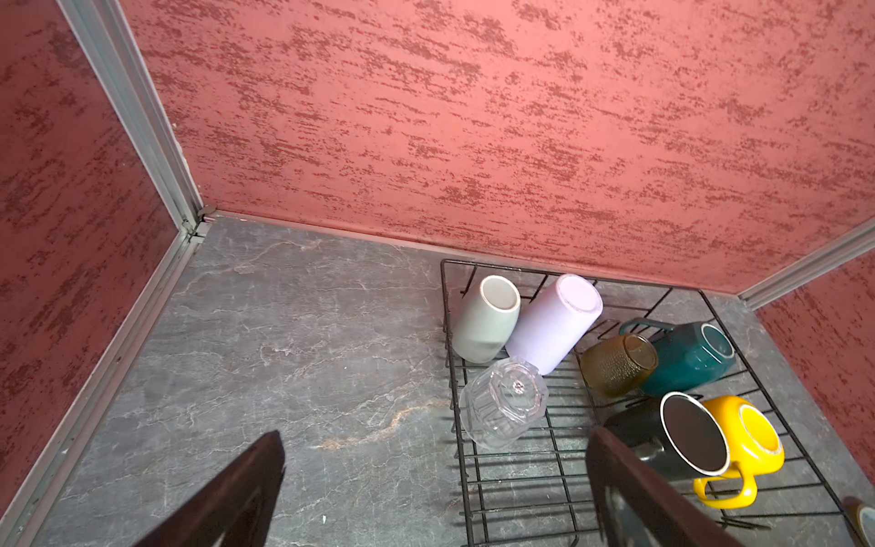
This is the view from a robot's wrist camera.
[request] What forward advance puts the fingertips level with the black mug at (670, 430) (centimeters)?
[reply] 16
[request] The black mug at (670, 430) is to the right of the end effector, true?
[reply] Yes.
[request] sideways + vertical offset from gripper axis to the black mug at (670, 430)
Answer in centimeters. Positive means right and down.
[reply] [26, 20]
